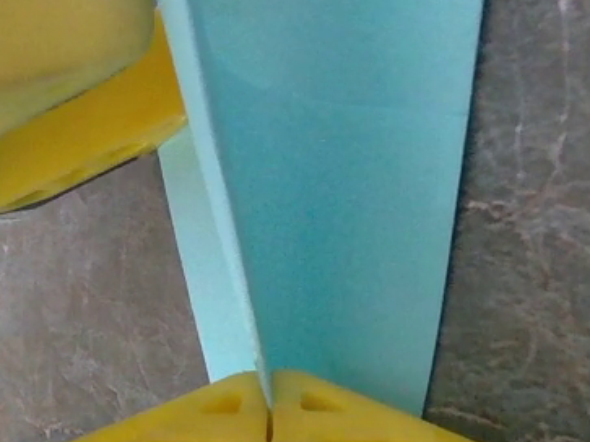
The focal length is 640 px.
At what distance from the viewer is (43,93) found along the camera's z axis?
0.248ft

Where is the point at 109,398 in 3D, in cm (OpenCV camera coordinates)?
(-4.7, 4.5, 16.3)

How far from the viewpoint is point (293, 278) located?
3.79 inches

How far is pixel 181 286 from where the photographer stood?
139 mm

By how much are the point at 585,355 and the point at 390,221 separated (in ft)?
0.098

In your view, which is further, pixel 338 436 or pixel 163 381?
pixel 163 381

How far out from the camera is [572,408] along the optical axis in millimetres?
74

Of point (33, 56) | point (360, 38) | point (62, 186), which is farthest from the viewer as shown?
point (62, 186)

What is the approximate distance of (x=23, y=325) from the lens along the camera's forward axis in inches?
8.56

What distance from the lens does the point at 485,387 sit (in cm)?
8.2

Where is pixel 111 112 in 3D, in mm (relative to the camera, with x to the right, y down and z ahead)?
(-37, -22, 126)

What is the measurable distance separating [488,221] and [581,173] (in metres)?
0.013

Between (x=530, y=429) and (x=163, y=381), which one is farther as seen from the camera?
(x=163, y=381)

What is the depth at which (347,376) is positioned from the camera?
9.6cm

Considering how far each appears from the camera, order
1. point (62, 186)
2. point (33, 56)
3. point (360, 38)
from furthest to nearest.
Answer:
point (62, 186) > point (360, 38) > point (33, 56)

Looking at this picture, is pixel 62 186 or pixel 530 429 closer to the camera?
pixel 530 429

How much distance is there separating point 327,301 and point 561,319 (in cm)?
3.3

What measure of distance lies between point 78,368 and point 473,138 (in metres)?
0.137

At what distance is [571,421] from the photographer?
74 millimetres

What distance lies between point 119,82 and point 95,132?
0.037 ft

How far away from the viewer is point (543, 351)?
0.251ft

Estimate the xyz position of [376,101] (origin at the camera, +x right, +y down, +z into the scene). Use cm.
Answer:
(1.2, -1.7, 9.1)

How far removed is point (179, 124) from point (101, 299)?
6.5cm
